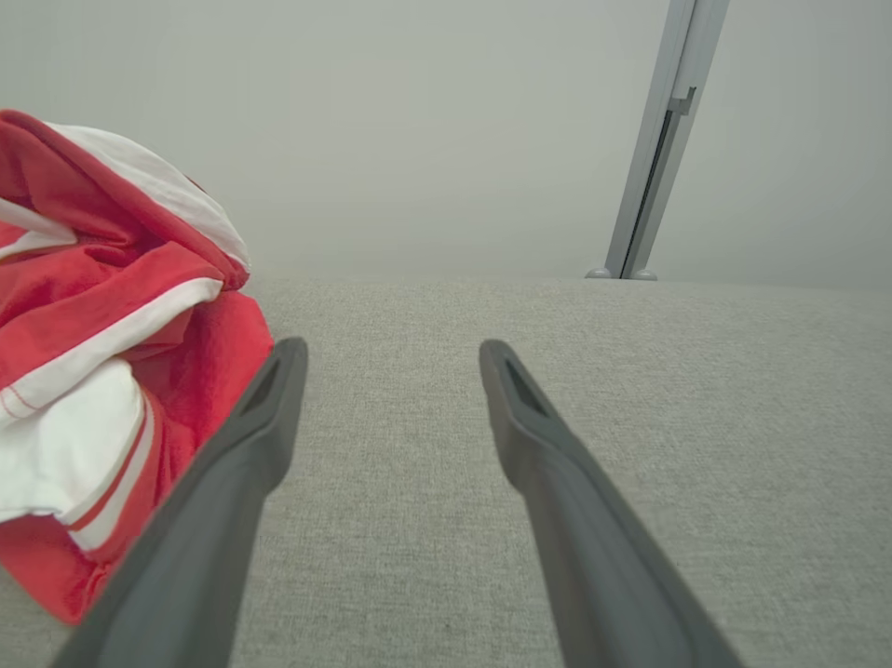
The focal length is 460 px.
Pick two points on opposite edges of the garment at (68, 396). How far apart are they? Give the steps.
True span ~ 18.8 cm
Endpoints: (12, 575), (147, 148)
Apparent span = sqrt((147 - 12)**2 + (575 - 148)**2) = 448 px
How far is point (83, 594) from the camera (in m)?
0.158
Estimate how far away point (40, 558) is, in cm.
16.3
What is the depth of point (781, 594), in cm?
17.1
